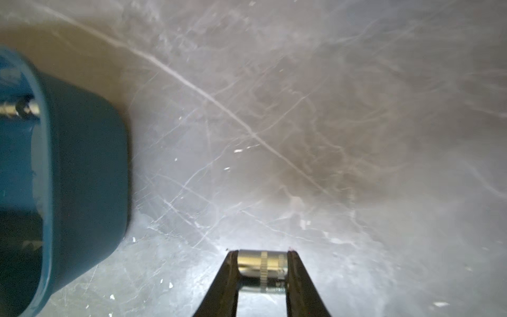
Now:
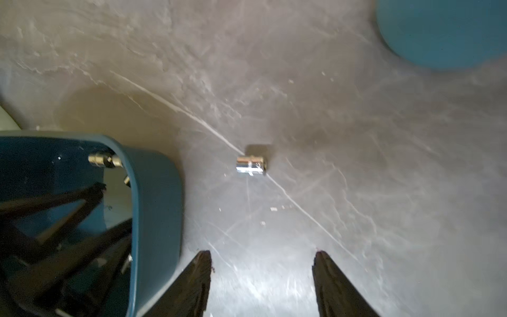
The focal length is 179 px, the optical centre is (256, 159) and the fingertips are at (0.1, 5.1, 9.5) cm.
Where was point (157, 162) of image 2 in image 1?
[89, 98]
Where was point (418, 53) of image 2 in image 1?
out of view
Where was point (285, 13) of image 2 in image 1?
out of view
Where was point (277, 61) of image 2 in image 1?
out of view
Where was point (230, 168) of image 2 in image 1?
[186, 109]
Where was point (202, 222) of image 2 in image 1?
[155, 177]
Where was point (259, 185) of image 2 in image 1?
[220, 125]
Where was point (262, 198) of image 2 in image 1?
[225, 140]
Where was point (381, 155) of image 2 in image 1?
[349, 78]
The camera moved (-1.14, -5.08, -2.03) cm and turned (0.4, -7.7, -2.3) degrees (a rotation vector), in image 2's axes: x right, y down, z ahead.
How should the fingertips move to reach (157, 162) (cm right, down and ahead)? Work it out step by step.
Same point in image 1: (89, 98)
Lens distortion: small
Without the rotation = (89, 98) rotated by (-0.4, 7.7, 2.3) degrees = (132, 100)
Shift in y = 100 - 162 = -62 px
Pixels from centre = 100 - 159 = -59 px
Depth = (focal length * move down - pixels from centre * move ahead) / shift = (179 * (-5.08) - (-59) * (-2.03)) / (-62) = (-909.32 - 119.77) / (-62) = -1029.09 / (-62) = 16.6 cm
Right of the camera = (x - centre x) * depth / focal length = (157 - 256) * 16.6 / 179 = -9.2 cm
Down from the camera = (y - centre y) * depth / focal length = (162 - 159) * 16.6 / 179 = 0.3 cm
Offset = (right, down, depth) - fingertips = (-9.2, 0.3, 16.6) - (0.1, 5.1, 9.5) = (-9.3, -4.8, 7.1) cm
Between the fingers? no
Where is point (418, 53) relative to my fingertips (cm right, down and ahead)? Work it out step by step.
Same point in image 1: out of view, so can't triangulate
Depth ≈ 13.4 cm
Right of the camera ≈ 12.2 cm
Down from the camera ≈ -7.5 cm
Offset = (right, down, depth) - fingertips = (12.2, -7.5, 13.4) - (0.1, 5.1, 9.5) = (12.1, -12.6, 3.9) cm
Between the fingers? no
